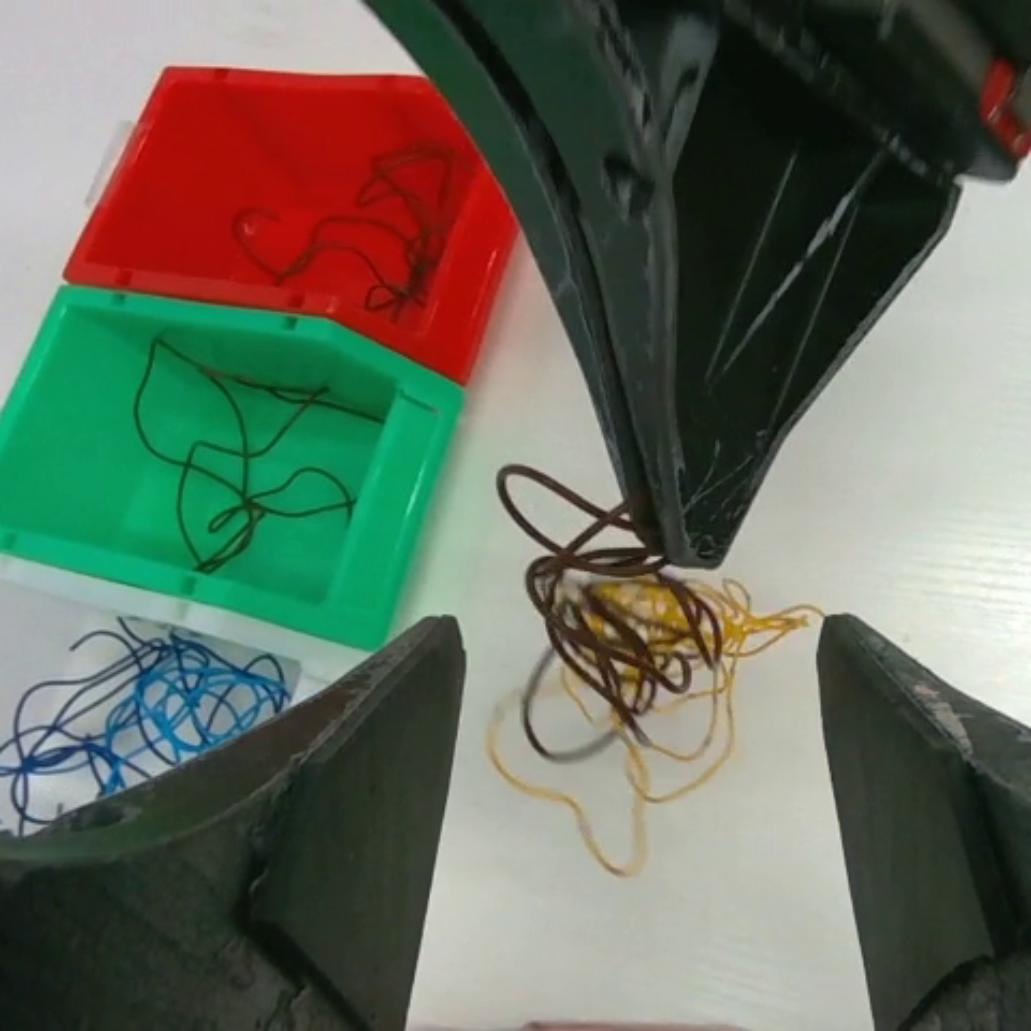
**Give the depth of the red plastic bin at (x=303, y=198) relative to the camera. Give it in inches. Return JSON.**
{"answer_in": 19.5}

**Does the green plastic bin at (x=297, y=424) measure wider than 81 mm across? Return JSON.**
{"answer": true}

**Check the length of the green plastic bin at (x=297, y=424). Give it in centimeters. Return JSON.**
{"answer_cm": 18.4}

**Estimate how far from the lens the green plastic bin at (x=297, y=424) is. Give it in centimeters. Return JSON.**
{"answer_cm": 44.9}

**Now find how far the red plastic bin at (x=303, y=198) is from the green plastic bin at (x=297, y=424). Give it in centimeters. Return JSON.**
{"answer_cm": 13.4}

